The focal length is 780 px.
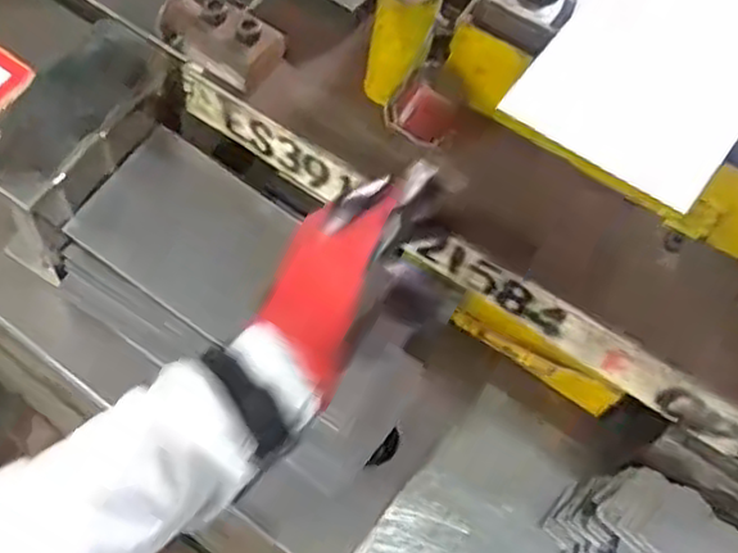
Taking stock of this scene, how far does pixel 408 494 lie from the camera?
1.914 ft

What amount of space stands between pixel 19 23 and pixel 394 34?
1.605ft

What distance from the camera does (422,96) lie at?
56.1cm

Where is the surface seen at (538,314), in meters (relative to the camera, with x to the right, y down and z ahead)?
(0.111, 0.028, 0.554)

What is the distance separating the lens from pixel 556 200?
1.847 feet

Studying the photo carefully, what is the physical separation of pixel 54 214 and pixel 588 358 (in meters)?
0.389

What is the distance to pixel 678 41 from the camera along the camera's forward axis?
1.760 feet

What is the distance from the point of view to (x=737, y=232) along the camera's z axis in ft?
1.791

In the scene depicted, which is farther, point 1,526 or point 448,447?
point 448,447

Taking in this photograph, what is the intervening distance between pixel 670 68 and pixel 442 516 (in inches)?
13.01

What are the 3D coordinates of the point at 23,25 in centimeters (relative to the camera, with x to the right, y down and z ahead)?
(-37.1, -26.9, 82.1)

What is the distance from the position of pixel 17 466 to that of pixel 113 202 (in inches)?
11.70

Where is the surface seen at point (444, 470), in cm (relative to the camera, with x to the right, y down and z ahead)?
(5.5, 14.7, 59.3)

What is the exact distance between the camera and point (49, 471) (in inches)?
13.78

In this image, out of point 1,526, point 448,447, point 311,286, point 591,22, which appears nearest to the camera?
point 1,526

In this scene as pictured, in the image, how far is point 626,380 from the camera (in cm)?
54.8

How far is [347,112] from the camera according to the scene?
0.622m

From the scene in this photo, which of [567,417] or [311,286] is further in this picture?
[567,417]

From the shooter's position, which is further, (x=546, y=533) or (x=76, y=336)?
(x=76, y=336)

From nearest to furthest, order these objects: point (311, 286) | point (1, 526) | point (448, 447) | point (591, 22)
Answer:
point (1, 526)
point (311, 286)
point (591, 22)
point (448, 447)

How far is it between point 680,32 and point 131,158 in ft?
1.270

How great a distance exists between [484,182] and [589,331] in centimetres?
12.2

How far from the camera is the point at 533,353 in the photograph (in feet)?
1.989
